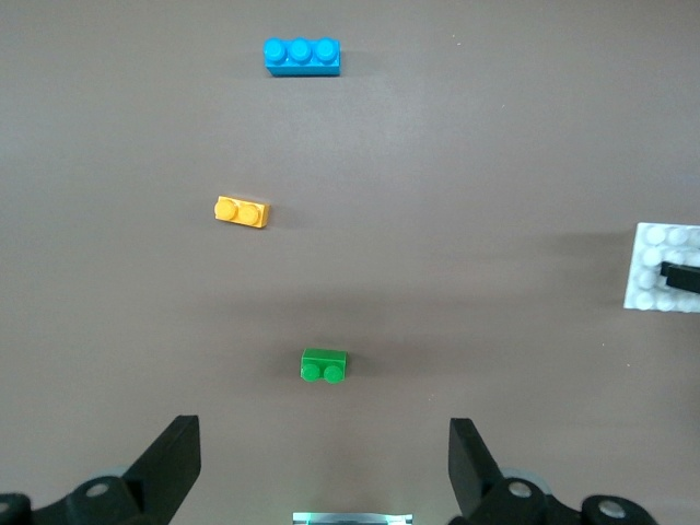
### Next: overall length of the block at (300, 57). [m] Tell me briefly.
I'd put the block at (300, 57) at 0.096 meters.

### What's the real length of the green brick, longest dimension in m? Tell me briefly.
Best guess, 0.061 meters.

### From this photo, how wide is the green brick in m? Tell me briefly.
Around 0.041 meters across.

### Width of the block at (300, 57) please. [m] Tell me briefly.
0.049 meters wide.

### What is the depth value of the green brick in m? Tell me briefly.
It's about 0.597 meters away.

